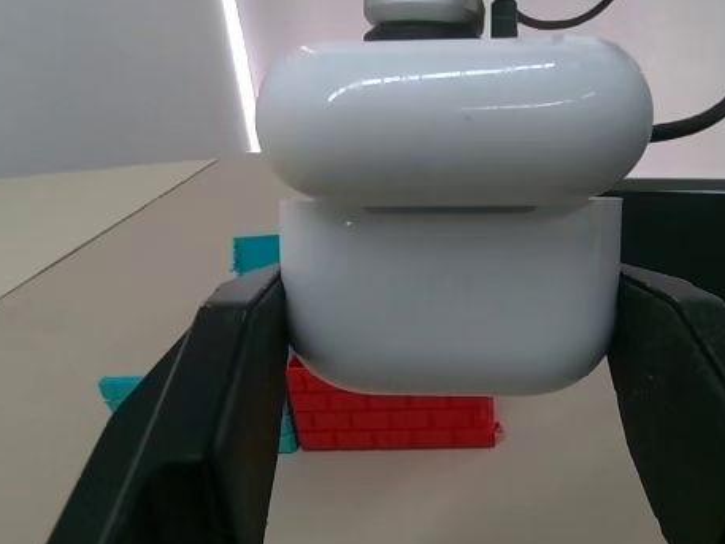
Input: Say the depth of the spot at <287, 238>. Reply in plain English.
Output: About 3.5 in from the camera.
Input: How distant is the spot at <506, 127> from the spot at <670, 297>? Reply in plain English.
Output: That's roughly 1.2 in.
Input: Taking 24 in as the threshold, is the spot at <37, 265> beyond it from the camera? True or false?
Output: false
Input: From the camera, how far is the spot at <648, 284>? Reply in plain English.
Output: Roughly 3.2 in.
